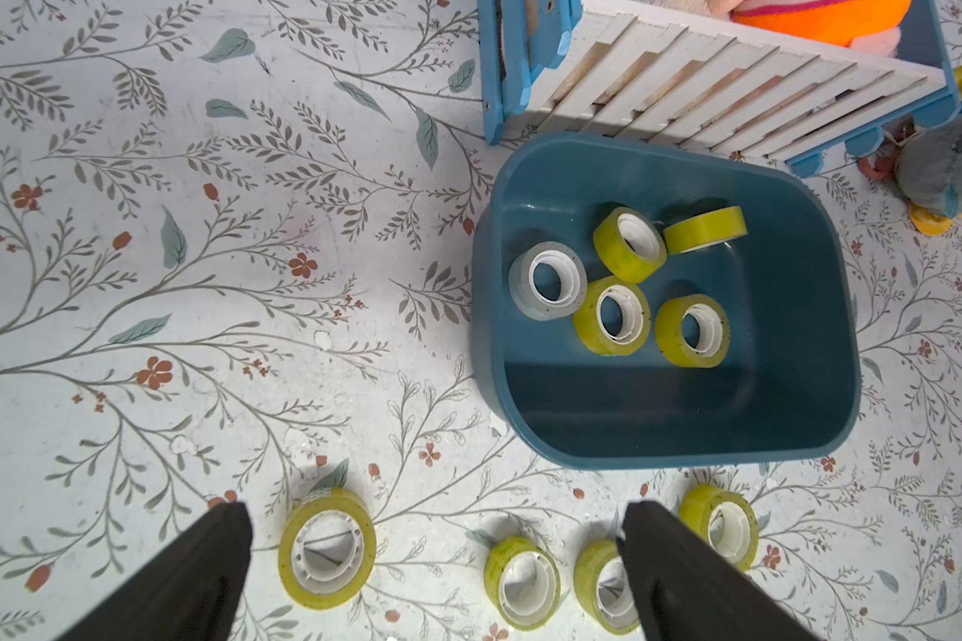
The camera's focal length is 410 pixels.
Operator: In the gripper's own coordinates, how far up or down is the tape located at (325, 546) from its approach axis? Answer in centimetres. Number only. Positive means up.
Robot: -12.9
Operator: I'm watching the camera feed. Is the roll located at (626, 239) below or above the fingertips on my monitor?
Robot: Above
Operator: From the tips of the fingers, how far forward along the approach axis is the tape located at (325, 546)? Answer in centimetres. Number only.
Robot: 7.9
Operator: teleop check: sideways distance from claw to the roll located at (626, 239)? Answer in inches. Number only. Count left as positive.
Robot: -5.0
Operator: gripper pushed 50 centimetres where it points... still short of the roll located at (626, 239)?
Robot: No
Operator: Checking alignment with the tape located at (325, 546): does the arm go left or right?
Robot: left
